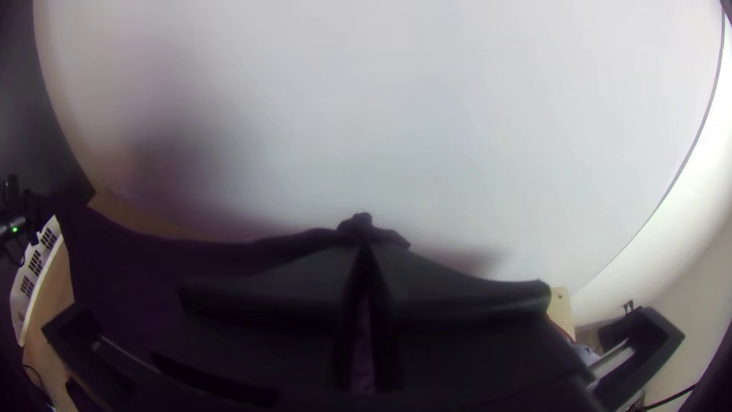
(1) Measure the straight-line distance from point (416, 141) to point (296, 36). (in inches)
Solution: Approximately 8.0 inches.
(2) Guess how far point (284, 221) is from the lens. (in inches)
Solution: The depth is 20.1 inches.
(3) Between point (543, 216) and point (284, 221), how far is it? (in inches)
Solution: I get 19.7 inches.
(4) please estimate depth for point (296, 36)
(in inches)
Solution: Estimated at 10.6 inches.
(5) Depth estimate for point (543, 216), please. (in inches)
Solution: 15.2 inches from the camera.
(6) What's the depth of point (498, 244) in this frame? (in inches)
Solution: The depth is 18.0 inches.
